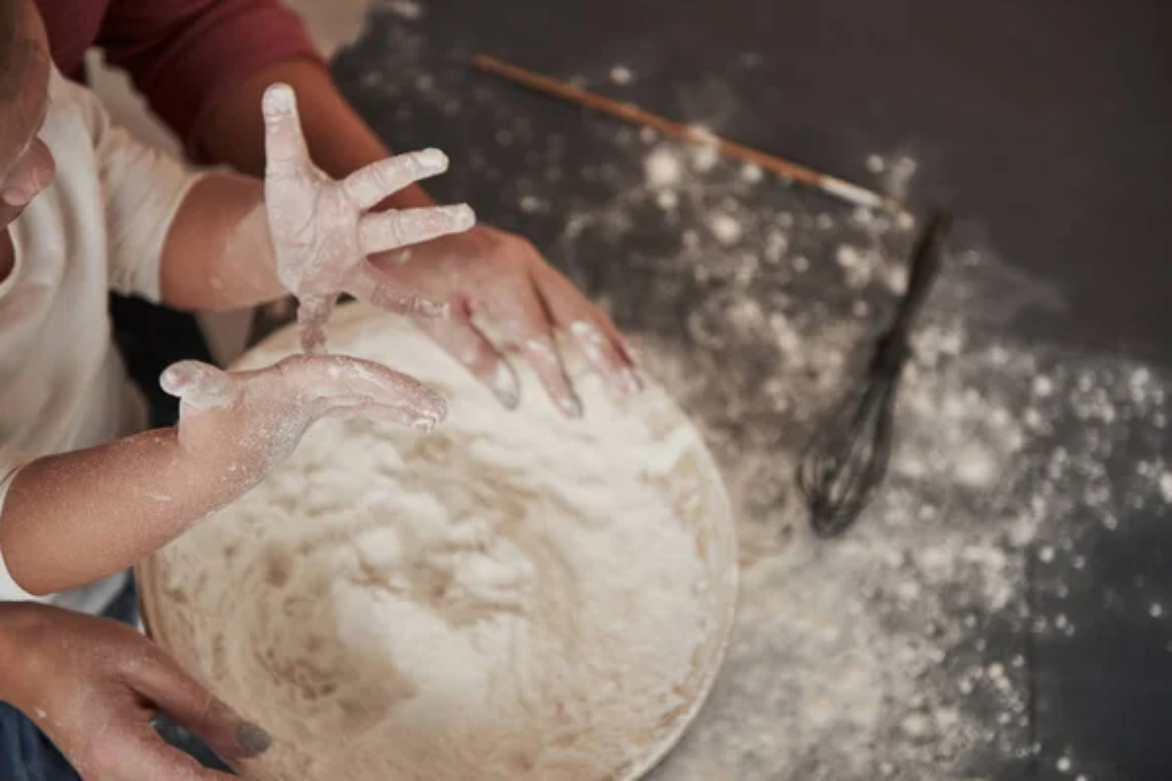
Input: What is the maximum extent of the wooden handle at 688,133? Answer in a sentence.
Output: It comes to about 321 mm.
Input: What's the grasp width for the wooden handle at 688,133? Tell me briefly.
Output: 10 mm or so.
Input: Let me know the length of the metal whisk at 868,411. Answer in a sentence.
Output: It measures roughly 223 mm.
